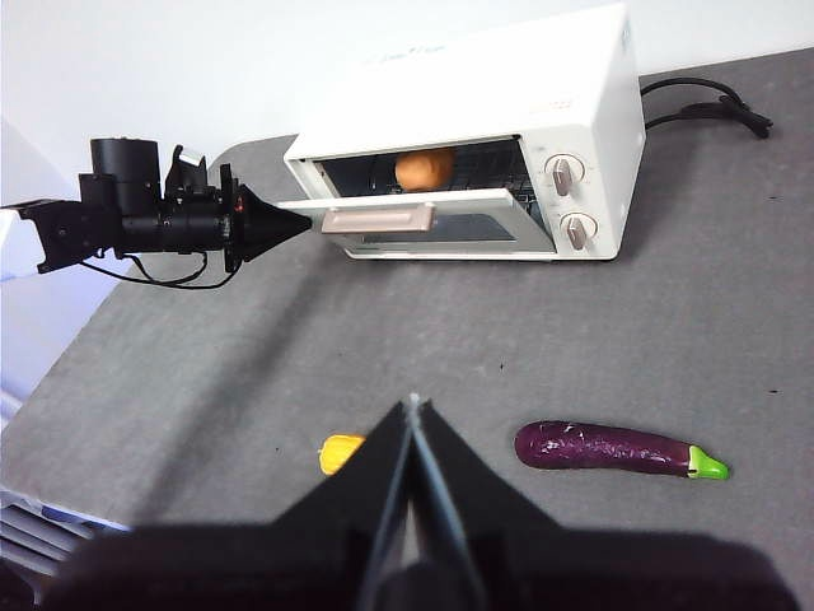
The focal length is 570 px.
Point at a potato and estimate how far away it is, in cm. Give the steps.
Position in the image: (426, 169)
Edge pixels: (394, 174), (451, 168)
Span in the image = √((451 − 394)² + (174 − 168)²) = 57 px
Physical span ≈ 6.5 cm
Depth = focal length × physical span / span in the image = 570 × 6.5 / 57 = 65.0 cm
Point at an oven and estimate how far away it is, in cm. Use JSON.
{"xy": [508, 77], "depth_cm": 58.7}
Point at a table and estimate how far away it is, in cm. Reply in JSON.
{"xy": [712, 332], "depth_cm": 55.1}
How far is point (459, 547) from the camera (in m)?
0.08
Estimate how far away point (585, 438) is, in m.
0.49
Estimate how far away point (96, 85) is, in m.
1.17
